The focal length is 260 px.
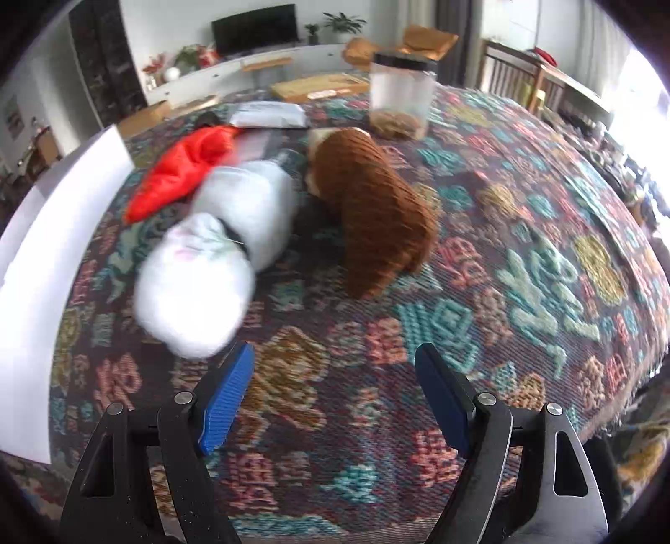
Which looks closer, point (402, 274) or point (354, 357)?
point (354, 357)

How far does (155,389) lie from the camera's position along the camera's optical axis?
0.132 metres

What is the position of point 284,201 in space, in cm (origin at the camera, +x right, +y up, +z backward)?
(-3.2, 5.2, -17.1)

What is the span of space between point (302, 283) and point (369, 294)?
0.045 m

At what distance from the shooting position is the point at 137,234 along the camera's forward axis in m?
0.212

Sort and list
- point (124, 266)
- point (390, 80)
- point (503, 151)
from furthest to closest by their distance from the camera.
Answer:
point (503, 151), point (390, 80), point (124, 266)

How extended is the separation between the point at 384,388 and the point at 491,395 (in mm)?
73

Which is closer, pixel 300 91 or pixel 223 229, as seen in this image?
pixel 223 229

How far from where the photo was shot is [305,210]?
20.9cm

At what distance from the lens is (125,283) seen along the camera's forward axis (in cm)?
18.0

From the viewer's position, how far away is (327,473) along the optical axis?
0.107 meters

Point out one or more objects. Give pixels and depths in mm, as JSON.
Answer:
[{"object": "brown plush", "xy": [377, 209], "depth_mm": 130}, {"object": "patterned blanket", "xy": [481, 293], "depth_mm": 160}, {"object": "white plush", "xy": [201, 268], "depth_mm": 126}]

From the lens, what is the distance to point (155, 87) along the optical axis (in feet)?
5.692

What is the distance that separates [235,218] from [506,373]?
194 millimetres

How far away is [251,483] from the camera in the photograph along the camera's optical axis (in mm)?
103

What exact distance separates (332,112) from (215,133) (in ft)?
0.585

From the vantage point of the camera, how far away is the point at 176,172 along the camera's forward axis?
0.211 metres

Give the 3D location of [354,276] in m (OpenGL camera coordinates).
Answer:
(0.013, 0.000, -0.152)
